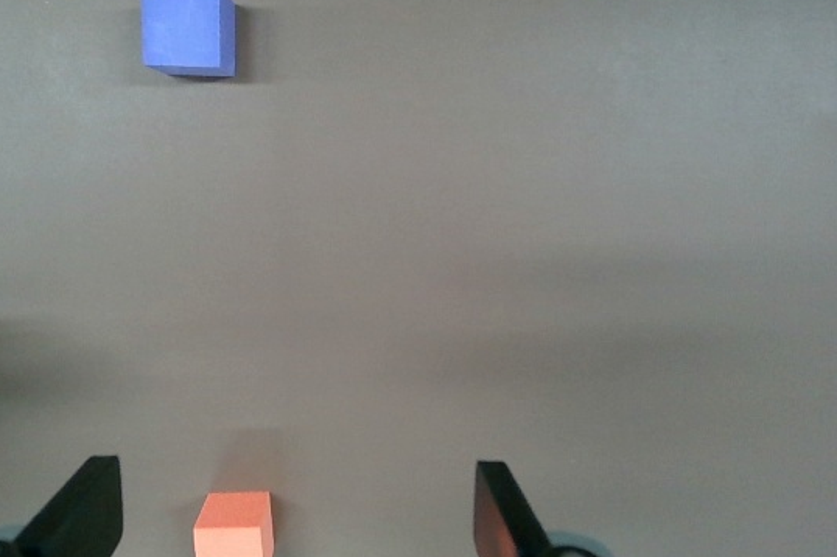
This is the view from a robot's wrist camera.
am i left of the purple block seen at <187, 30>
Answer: No
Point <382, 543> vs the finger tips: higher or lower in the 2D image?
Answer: Lower
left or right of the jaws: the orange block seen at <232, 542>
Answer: left
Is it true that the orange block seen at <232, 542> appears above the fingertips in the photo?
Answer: No
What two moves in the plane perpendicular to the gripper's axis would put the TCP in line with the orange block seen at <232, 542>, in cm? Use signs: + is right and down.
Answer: (-8.4, 23.9)
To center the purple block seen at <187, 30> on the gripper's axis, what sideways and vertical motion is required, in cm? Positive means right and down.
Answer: (-10.4, -19.3)
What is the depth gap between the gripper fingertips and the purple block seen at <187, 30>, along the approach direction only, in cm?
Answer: 31.6
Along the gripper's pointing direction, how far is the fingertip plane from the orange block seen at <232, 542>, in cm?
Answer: 34.4
